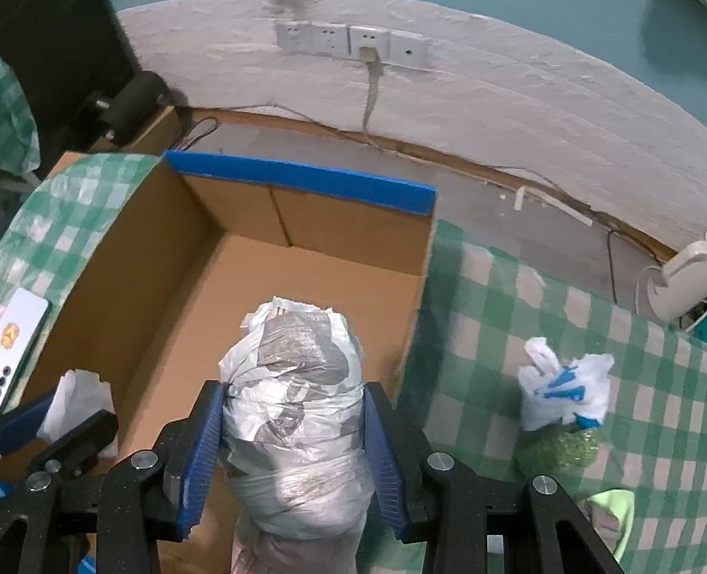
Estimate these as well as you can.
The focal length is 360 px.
Find the distance between point (436, 306) and the camera. In centimetres, please. Round it. Say it as you would aloud. Thirty centimetres.
Determine whether point (240, 468) or point (586, 267) is closer to the camera. Point (240, 468).
Find the depth of point (325, 107). In centimetres, please. Round it. Say it as you would aloud. Eighty-five centimetres.
How far off is point (81, 245) from whoever took this picture (centimetres)? Round it. Say it as you would aloud. Thirty-six centimetres.
Find the distance between point (554, 81) and the camera. In centimetres, please. Round it. Say it as you would aloud. Fifty-six centimetres.
Calculate the distance from point (436, 306) to point (240, 468). In centimetres, please. Round it. Say it as you would aloud. Twenty-three centimetres.
